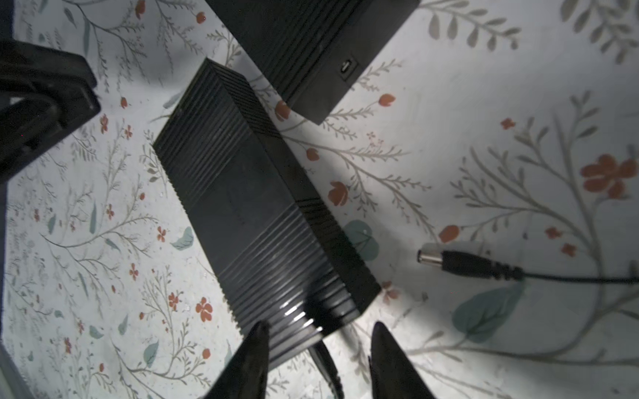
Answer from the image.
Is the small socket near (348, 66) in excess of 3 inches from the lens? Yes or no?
Yes.

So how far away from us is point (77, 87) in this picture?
10.3 centimeters.

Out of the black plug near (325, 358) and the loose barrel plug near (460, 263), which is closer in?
The loose barrel plug.

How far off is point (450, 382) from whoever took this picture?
10.5 centimeters.

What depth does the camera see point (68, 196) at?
27.8 centimeters.

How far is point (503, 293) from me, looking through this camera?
9.6 centimeters.

